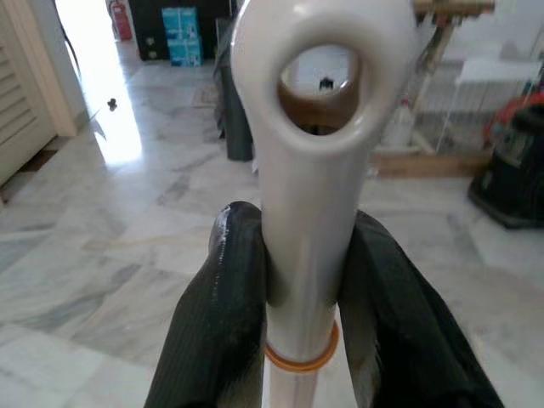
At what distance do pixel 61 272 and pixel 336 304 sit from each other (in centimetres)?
120.1

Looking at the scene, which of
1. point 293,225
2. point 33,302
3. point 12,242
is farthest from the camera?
point 12,242

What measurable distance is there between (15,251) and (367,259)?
1394 millimetres

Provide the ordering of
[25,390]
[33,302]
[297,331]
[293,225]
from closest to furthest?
[293,225], [297,331], [25,390], [33,302]

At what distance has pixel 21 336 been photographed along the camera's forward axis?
0.90m

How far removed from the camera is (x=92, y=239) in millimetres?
1191

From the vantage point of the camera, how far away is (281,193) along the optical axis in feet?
0.22

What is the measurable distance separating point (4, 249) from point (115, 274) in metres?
0.42

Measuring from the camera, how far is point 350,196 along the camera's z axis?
0.07m

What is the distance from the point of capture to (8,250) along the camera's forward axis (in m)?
1.14

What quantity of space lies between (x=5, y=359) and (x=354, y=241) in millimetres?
1101

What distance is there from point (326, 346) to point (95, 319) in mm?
1007

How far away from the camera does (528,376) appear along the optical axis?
2.727 ft

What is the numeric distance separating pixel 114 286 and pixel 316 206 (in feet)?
3.61

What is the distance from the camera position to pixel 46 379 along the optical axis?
0.82 meters

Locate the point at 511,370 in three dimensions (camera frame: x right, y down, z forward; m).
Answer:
(0.571, 0.408, 0.841)

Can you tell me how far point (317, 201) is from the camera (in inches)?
2.58

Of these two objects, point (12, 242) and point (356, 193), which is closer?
point (356, 193)

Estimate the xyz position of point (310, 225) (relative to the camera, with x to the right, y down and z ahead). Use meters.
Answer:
(0.007, 0.005, 0.069)

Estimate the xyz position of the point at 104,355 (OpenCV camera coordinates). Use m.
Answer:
(-0.431, 0.383, 0.859)

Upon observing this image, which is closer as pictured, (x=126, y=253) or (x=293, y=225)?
(x=293, y=225)

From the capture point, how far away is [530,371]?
0.84 meters

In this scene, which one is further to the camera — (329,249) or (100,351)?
(100,351)
